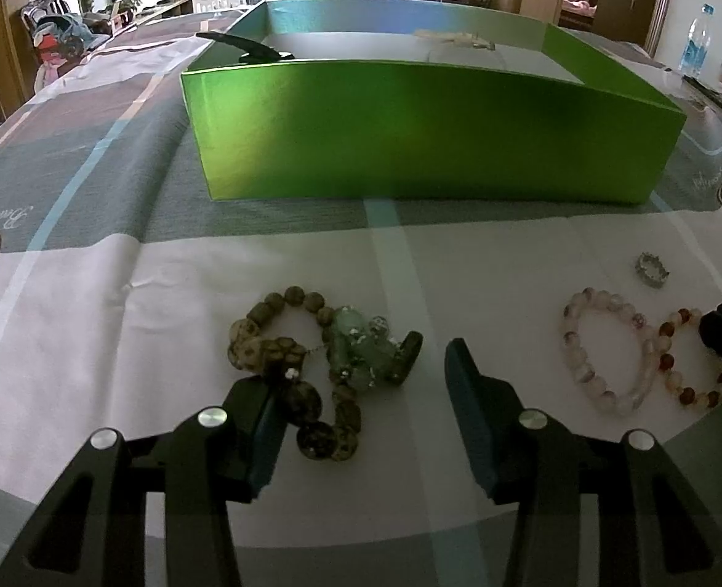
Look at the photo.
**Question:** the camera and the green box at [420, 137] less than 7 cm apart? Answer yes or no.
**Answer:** no

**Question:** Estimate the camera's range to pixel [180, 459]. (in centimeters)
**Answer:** 6.4 cm

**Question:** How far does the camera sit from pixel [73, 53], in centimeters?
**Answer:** 173.9 cm

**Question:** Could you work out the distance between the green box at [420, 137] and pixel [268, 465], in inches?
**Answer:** 5.7 in

